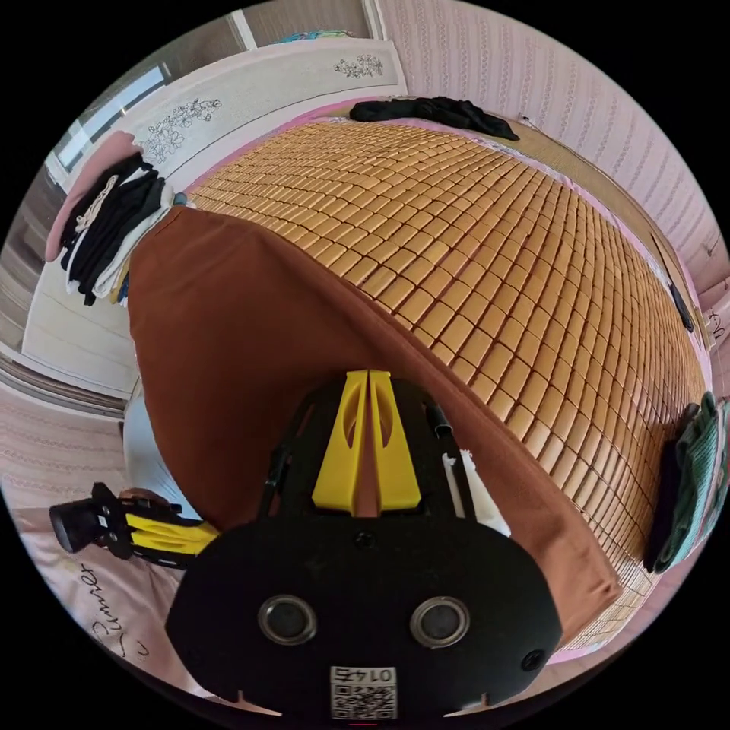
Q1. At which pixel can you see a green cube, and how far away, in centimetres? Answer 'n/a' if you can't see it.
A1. n/a

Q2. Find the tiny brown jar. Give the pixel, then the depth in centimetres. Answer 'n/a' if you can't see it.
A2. n/a

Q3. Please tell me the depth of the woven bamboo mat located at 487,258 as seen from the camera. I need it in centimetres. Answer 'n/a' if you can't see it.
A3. The depth is 24.7 centimetres.

